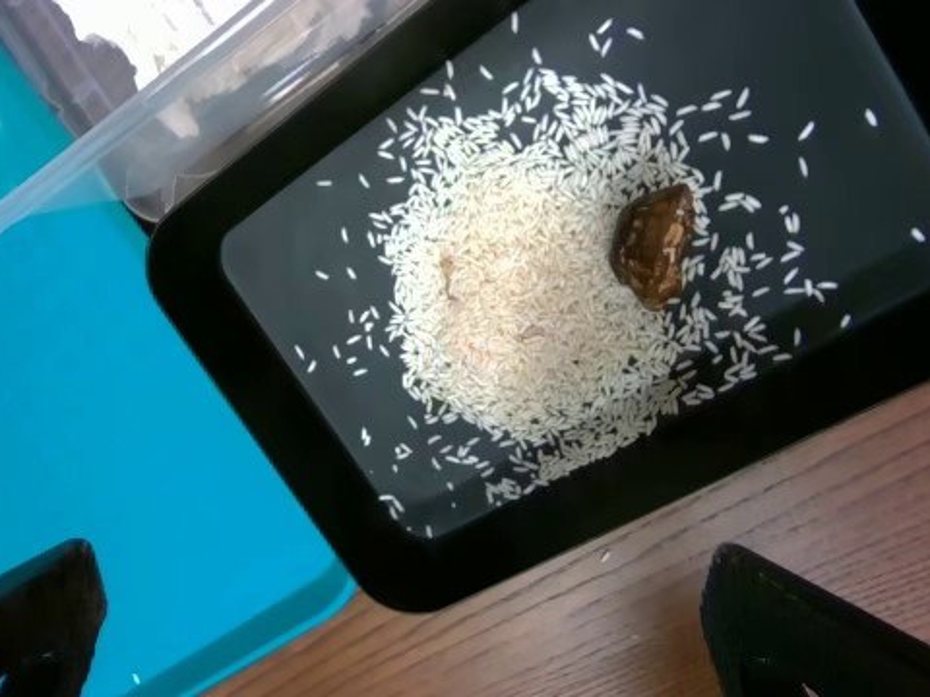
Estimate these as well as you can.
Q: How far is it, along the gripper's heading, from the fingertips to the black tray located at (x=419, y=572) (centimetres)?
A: ~13.8 cm
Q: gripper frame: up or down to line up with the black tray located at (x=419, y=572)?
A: Down
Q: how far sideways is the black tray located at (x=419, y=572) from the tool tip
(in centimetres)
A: Right: 0.8 cm
